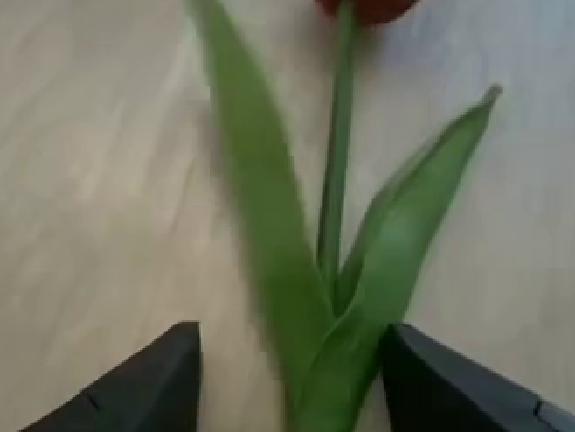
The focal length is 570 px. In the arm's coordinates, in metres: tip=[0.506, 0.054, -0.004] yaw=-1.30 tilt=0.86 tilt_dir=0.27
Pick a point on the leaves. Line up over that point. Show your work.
Leaves: pixel (325, 425)
Where the gripper would land: (295, 351)
Offset right in the picture ≈ 0.004 m
Offset up in the picture ≈ -0.014 m
Picture right, in the arm's axes = (cos(yaw), sin(yaw)) = (cos(-1.30), sin(-1.30)) = (0.267, -0.964)
Picture up, in the arm's axes = (-sin(yaw), cos(yaw)) = (0.964, 0.267)
Move = offset right × picture right + offset up × picture up = 0.004 × (0.267, -0.964) + (-0.014) × (0.964, 0.267) = (-0.012, -0.008) m
Target = tip + move = (0.506, 0.054) + (-0.012, -0.008) = (0.494, 0.046) m
Distance to move = √((-0.012)² + (-0.008)²) = 0.014 m
Lined up already (within 0.02 m)? 0.014 < 0.02, so yes
